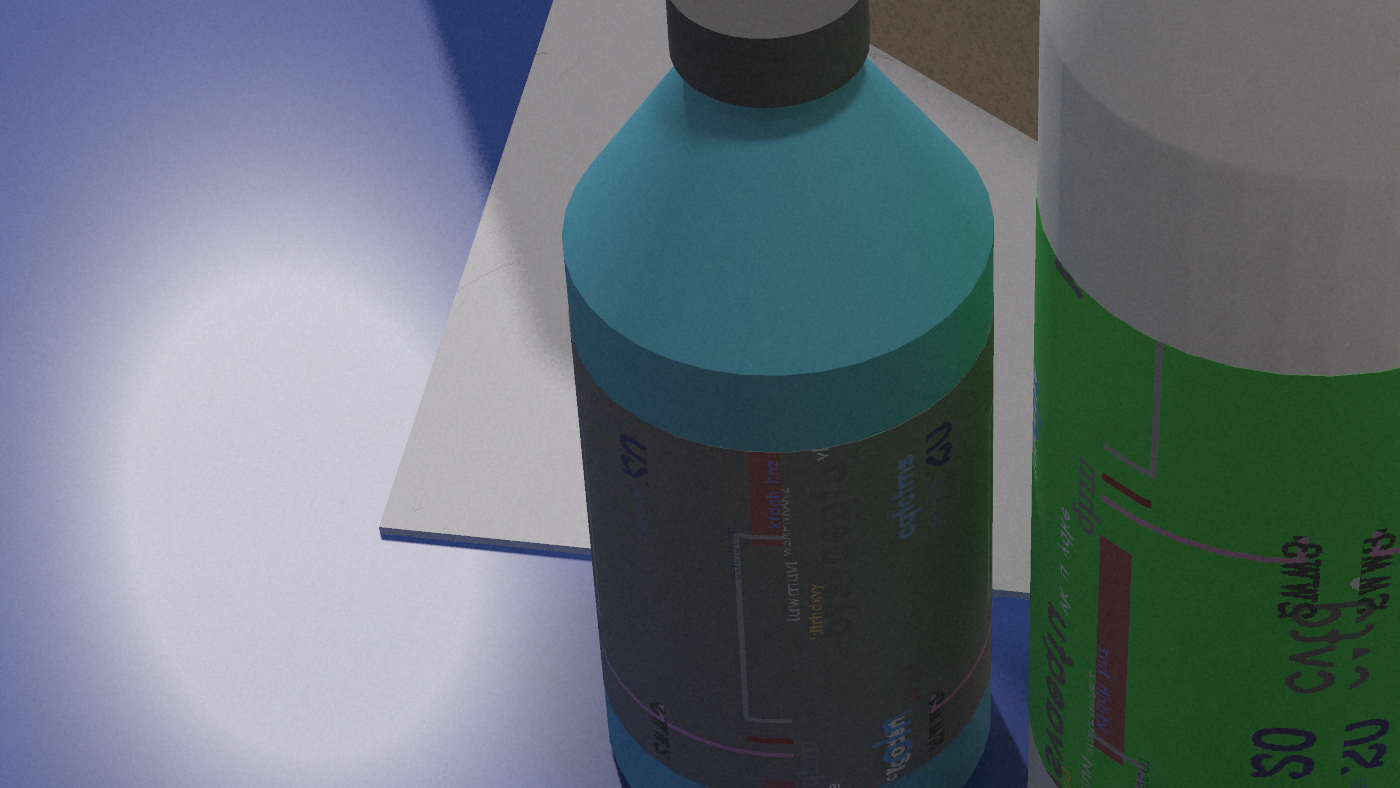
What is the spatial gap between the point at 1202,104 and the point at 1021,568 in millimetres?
215

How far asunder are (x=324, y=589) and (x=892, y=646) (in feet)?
0.426

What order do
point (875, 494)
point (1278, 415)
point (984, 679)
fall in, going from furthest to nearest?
point (984, 679), point (875, 494), point (1278, 415)

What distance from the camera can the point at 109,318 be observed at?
78.7cm

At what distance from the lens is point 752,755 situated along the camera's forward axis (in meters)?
0.662

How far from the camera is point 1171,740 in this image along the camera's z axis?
605mm

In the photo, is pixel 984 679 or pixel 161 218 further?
pixel 161 218

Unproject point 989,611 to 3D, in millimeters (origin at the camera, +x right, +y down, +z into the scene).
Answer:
(49, 36, 675)

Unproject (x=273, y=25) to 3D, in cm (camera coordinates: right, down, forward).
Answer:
(-9.0, -7.8, 85.1)

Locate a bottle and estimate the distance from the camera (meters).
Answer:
(786, 414), 0.607 meters

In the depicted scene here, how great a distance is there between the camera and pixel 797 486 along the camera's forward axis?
2.025ft

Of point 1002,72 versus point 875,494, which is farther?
point 1002,72

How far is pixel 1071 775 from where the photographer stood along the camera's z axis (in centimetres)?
63.1

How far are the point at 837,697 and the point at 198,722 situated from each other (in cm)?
12.5

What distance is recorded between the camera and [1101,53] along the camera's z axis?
53.2 centimetres

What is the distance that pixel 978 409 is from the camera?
63.3cm

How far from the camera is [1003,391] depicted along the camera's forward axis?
2.488 feet

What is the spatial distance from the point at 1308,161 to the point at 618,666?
19.3 cm
